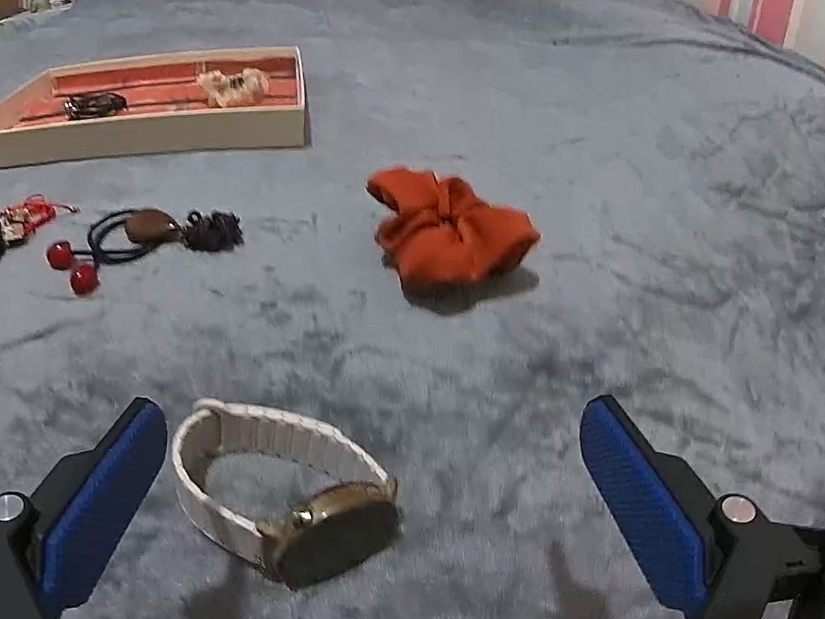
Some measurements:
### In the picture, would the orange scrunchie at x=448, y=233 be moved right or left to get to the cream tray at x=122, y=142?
left

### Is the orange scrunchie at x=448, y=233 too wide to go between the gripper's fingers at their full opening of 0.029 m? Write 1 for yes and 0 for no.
1

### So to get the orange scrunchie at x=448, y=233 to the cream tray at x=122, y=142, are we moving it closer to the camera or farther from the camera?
farther

